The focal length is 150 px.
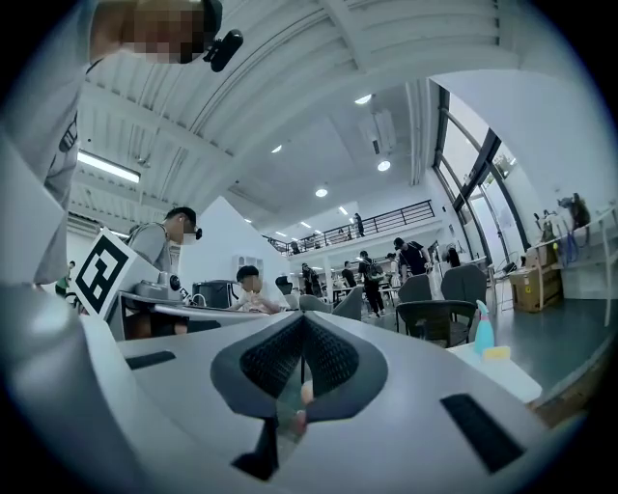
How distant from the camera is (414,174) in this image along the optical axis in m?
4.92

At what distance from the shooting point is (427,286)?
4.569ft

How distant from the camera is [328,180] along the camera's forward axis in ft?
21.00

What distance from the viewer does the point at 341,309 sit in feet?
2.91

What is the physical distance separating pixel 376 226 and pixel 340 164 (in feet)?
10.02

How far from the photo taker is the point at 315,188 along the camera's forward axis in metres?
6.59

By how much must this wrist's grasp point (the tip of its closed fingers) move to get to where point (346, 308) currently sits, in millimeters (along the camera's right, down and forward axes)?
(262, 390, 791)

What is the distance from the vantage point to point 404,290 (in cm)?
146.7

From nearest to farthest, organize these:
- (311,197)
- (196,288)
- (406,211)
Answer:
(196,288), (406,211), (311,197)

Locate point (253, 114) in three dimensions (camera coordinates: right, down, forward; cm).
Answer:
(-58.7, -138.2, 122.8)

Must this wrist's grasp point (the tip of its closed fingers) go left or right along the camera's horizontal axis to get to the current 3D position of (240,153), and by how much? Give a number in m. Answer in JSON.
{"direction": "left", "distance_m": 0.812}

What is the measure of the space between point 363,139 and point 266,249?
530.1cm

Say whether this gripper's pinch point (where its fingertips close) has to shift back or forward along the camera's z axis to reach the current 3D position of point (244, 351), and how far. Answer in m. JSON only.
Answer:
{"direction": "back", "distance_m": 0.050}

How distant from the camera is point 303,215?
713.8 cm

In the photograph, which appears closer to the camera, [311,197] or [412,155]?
[412,155]

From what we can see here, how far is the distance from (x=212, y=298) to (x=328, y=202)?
6.11 meters

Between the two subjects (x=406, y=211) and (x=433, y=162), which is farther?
(x=406, y=211)

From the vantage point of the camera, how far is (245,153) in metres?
1.50

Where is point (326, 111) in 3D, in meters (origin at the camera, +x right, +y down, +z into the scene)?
(0.183, -1.233, 1.102)

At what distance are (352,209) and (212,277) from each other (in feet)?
20.31

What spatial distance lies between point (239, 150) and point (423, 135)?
5.25 m

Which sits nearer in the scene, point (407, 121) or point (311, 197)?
point (407, 121)

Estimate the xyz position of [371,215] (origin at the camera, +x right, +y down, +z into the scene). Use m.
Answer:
(2.923, -1.189, 6.325)

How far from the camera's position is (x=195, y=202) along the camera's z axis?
231.2 cm

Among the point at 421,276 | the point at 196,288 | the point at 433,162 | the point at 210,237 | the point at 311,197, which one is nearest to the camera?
the point at 421,276

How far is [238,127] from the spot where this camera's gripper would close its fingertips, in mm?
2013

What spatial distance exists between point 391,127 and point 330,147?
219.9cm
